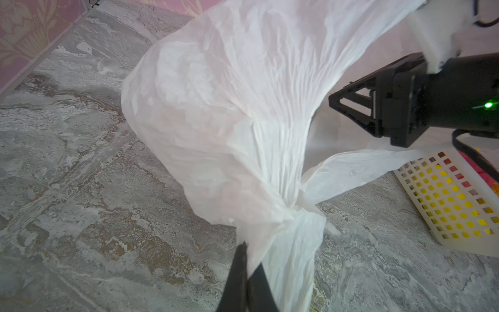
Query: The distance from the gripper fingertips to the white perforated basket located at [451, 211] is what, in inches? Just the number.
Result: 13.2
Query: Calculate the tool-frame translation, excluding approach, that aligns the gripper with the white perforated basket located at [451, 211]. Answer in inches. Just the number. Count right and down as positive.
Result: [11.6, 3.7]
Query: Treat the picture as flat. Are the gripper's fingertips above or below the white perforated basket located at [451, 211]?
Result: below
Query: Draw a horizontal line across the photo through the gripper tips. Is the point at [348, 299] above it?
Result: no
